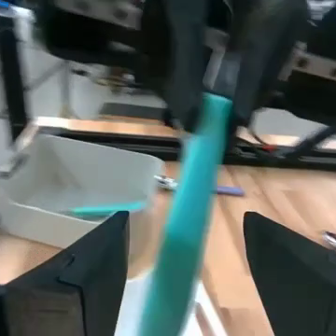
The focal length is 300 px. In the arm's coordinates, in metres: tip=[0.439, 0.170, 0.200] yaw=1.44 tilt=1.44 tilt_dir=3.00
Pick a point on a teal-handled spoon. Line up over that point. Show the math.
Teal-handled spoon: at (186, 200)
Going straight down, the gripper lands at: (188, 223)
Error right in the image ≈ -0.001 m
Error up in the image ≈ 0.005 m
Image right, in the arm's axes = (cos(yaw), sin(yaw)) = (cos(1.44), sin(1.44)) = (0.130, 0.991)
Image up, in the arm's axes = (-sin(yaw), cos(yaw)) = (-0.991, 0.130)
Move = error right × image right + error up × image up = -0.001 × (0.130, 0.991) + 0.005 × (-0.991, 0.130) = (-0.005, 0.000) m
New position = tip + move = (0.439, 0.170) + (-0.005, 0.000) = (0.434, 0.170) m
Length of the move = √((-0.005)² + 0.000²) = 0.005 m
Lined up to begin with (within 0.02 m)? 0.005 < 0.02, so yes
